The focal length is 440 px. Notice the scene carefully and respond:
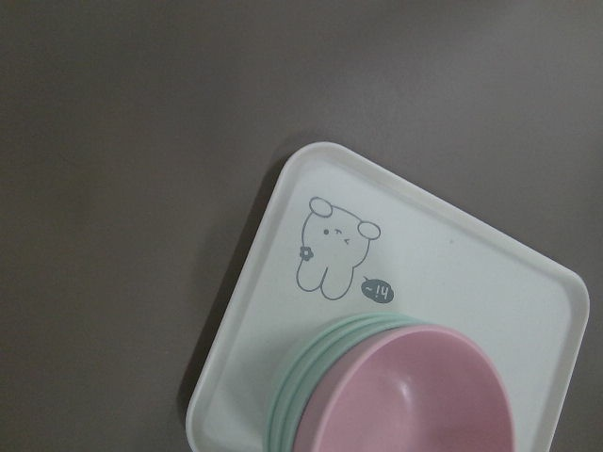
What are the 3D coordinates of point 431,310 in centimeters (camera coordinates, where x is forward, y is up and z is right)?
(34.0, -6.3, 10.0)

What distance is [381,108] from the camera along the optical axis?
324mm

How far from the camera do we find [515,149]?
37.1 centimetres

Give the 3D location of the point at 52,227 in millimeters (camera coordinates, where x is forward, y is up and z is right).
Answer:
(247, 1, -141)

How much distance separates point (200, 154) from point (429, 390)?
8.19 inches

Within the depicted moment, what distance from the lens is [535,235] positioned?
1.248 ft

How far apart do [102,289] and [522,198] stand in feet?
1.09

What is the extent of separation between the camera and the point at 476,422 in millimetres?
263

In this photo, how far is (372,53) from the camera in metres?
0.32

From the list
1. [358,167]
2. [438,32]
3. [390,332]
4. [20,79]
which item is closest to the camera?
[390,332]

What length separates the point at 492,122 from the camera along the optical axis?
0.36m

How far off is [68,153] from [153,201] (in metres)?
0.05

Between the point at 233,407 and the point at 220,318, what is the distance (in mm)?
59

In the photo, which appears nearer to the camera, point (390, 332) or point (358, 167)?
point (390, 332)

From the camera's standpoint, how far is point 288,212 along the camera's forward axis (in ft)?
0.97

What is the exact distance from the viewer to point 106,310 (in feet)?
0.85

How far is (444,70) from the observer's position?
343 mm

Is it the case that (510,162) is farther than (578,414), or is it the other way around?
(578,414)

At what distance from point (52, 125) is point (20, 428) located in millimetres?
171

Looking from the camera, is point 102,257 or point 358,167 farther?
point 358,167

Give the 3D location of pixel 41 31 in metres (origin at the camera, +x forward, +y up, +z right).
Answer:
(0.245, 0.111, -0.146)

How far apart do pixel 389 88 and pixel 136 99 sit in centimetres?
17.8

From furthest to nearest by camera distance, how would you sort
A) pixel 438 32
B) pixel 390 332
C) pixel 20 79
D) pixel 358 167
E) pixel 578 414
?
pixel 578 414 > pixel 438 32 > pixel 358 167 > pixel 20 79 > pixel 390 332
